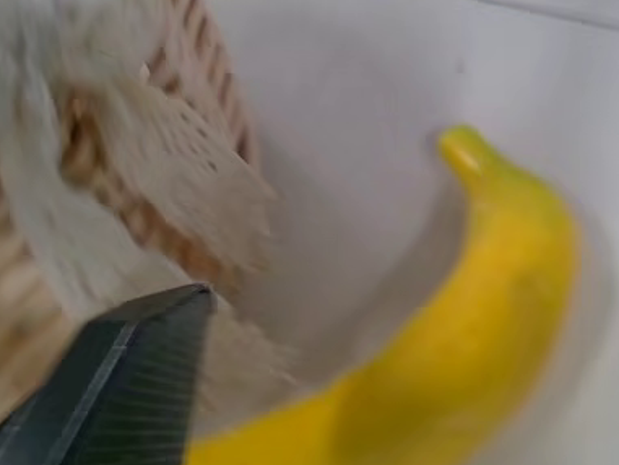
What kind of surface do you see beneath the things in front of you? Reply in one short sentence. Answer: They are on a smooth, pale white or light grey surface.
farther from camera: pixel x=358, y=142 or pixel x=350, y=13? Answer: pixel x=350, y=13
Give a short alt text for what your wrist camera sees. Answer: Yellow banana beside a woven basket with lacy trim
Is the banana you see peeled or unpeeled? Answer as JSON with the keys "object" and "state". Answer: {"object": "banana", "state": "unpeeled"}
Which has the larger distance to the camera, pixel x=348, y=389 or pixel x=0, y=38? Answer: pixel x=348, y=389
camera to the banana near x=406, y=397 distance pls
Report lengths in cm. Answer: approximately 13.9 centimeters
